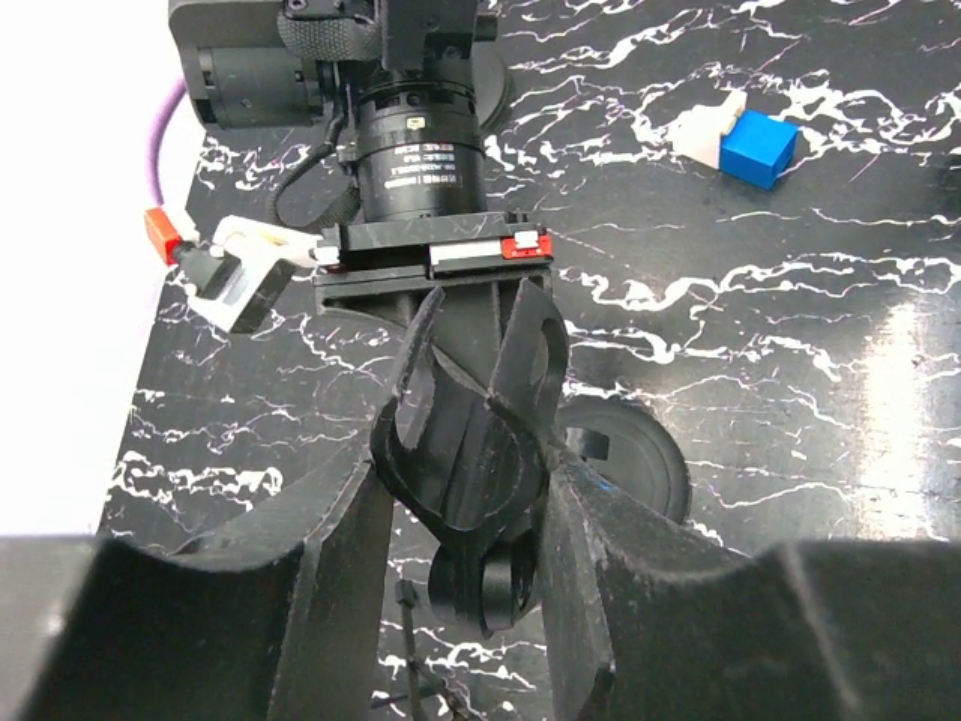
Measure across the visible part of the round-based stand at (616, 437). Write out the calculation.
Real size: about 10.3 cm
Opposite edges: (571, 401), (689, 496)
Size in pixels = sqrt((689 - 571)^2 + (496 - 401)^2) = 151 px
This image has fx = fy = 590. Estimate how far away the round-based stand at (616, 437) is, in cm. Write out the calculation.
Depth = focal length * real size / size in pixels = 590 * 10.3 / 151 = 40.2 cm
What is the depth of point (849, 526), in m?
0.351
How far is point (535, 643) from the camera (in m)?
0.055
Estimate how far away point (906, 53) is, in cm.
40.6
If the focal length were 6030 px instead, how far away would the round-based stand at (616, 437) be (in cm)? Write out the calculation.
Depth = focal length * real size / size in pixels = 6030 * 10.3 / 151 = 411.3 cm
